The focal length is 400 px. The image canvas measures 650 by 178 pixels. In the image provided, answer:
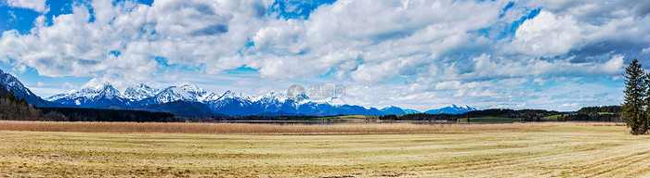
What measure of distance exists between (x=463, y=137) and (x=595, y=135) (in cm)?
1873

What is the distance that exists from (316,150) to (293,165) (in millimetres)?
8201

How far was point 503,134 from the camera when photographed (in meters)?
52.9

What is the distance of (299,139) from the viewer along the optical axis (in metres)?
40.1

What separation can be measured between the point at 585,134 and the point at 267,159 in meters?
48.9

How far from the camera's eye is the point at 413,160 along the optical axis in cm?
2102

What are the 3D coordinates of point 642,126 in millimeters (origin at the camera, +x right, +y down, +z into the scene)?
(43832, 5232, 56578)

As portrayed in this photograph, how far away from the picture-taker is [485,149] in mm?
28236

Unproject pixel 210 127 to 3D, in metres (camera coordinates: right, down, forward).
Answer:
(-18.77, 6.31, 65.21)

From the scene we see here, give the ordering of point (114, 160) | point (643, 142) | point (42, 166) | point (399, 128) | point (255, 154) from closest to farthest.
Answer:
point (42, 166)
point (114, 160)
point (255, 154)
point (643, 142)
point (399, 128)

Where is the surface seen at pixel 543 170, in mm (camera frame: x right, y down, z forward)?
(9495, 3541, 17660)

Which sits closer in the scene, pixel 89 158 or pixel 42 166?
pixel 42 166

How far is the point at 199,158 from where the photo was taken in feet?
68.9

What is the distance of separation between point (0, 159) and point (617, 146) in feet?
126

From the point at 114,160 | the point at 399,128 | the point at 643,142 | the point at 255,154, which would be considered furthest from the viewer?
the point at 399,128

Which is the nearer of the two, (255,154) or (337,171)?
(337,171)

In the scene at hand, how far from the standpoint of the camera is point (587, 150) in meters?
27.6

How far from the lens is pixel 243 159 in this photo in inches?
816

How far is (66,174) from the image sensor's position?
45.8 feet

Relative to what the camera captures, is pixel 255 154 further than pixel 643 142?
No

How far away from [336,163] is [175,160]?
7905mm

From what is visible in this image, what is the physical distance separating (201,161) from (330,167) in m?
6.33

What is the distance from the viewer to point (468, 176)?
15529 mm
